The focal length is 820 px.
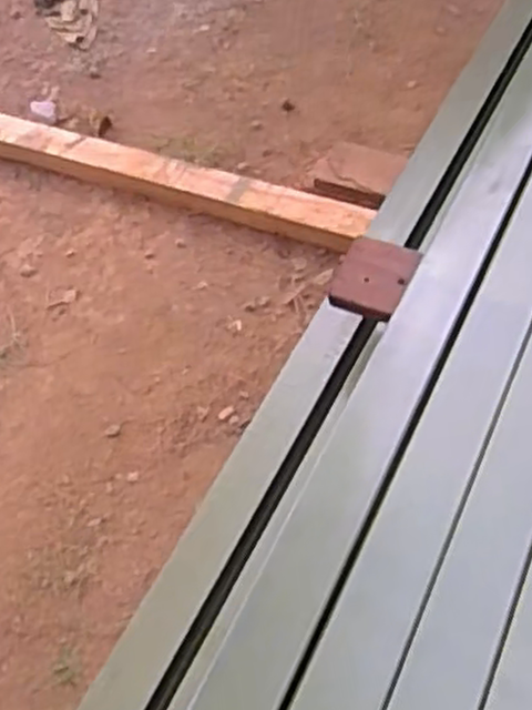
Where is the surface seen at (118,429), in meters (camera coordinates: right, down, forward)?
(-0.183, 0.092, 1.039)

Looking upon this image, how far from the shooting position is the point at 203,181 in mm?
1224

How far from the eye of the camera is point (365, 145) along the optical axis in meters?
1.279

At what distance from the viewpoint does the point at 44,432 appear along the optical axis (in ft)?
3.462

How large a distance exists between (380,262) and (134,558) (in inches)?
16.88

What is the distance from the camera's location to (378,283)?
0.832 m

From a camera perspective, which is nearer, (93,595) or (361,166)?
(93,595)

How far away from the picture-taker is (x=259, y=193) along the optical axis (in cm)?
119.7

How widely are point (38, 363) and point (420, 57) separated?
84.8 centimetres

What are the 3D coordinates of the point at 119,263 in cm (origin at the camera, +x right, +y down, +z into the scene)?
(-21.2, -13.4, 119.9)

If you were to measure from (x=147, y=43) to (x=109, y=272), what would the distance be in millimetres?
558

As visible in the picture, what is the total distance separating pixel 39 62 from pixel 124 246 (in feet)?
1.683

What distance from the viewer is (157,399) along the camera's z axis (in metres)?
1.064

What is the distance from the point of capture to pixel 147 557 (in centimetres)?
93.6

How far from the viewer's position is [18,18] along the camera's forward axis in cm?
159.6

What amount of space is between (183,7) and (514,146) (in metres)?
0.899

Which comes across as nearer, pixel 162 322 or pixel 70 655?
pixel 70 655

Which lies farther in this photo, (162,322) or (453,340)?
(162,322)

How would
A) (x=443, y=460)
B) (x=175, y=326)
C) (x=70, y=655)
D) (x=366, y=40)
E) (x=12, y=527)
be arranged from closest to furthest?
(x=443, y=460)
(x=70, y=655)
(x=12, y=527)
(x=175, y=326)
(x=366, y=40)

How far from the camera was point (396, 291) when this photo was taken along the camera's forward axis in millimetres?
828

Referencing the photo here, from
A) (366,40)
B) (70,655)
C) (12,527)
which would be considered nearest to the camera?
(70,655)

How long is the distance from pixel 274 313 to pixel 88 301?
10.38 inches

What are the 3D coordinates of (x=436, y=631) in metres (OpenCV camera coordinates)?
(0.131, 0.211, 0.629)
